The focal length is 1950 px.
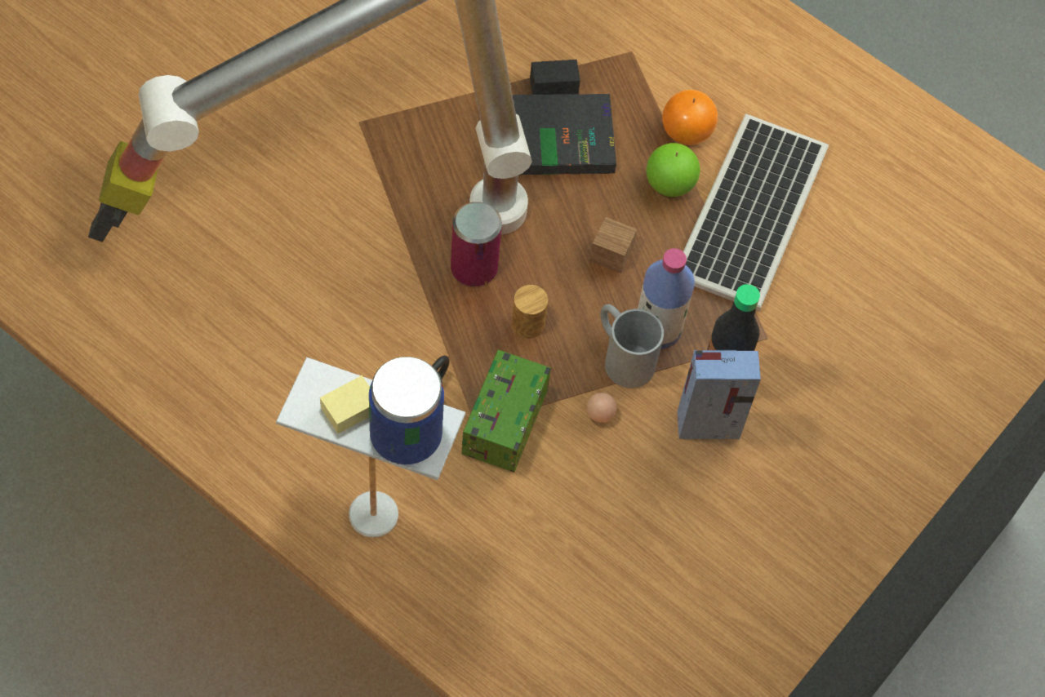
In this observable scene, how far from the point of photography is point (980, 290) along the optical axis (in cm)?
274.2

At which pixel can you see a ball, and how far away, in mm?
[602, 407], 2576 mm

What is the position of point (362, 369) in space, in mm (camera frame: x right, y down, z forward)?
(-216, 28, 2626)

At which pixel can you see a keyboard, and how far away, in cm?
(753, 208), 276.8 cm

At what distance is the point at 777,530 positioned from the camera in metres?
2.547

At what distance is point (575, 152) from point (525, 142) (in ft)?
0.662

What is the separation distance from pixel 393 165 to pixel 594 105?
0.305 metres

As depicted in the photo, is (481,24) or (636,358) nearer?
(481,24)

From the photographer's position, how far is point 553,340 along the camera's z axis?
2.662 m

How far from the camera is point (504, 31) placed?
2.913 meters

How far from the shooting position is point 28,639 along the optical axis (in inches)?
132.62

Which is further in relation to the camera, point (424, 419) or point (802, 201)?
point (802, 201)

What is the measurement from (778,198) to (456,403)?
56.1 centimetres

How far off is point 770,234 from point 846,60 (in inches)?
13.79

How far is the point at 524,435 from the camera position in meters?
2.528

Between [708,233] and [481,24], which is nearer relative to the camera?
[481,24]

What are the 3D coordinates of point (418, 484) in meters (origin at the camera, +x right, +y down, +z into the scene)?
(-0.136, 0.178, 2.549)

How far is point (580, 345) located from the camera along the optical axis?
2.661m

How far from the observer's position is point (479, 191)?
2.730 metres
